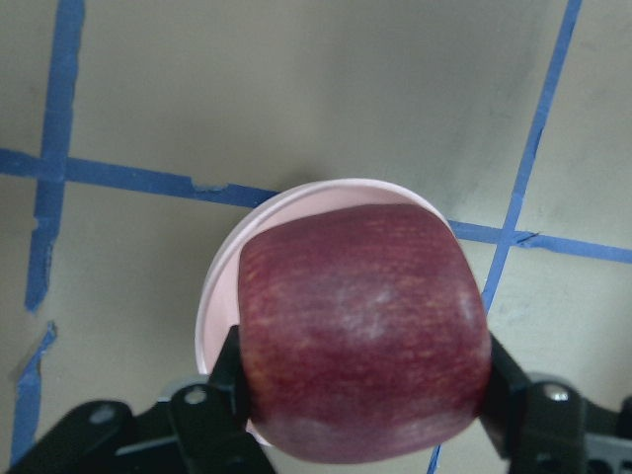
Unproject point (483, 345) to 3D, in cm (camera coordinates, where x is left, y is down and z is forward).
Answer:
(-4.3, 3.0, 12.4)

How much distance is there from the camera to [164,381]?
22.8 centimetres

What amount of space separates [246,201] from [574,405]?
0.520ft

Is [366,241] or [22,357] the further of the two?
[22,357]

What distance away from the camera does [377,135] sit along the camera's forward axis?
234mm

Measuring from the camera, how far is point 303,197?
18.6 centimetres

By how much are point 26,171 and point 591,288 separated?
34.2 centimetres

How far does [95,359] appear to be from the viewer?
0.213m

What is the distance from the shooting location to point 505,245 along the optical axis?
0.932 ft

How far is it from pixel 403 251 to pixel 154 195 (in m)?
0.123

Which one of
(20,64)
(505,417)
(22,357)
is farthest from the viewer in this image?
(22,357)

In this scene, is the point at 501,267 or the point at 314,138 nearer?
the point at 314,138

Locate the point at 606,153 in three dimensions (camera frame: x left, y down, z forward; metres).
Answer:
(-0.181, -0.052, 0.295)

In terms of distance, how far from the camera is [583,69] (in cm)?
27.0

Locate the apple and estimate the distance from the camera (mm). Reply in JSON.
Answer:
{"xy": [365, 331], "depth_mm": 120}

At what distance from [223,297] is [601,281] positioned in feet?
0.899

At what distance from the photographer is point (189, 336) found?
0.226m

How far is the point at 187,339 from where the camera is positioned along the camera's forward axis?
8.91 inches
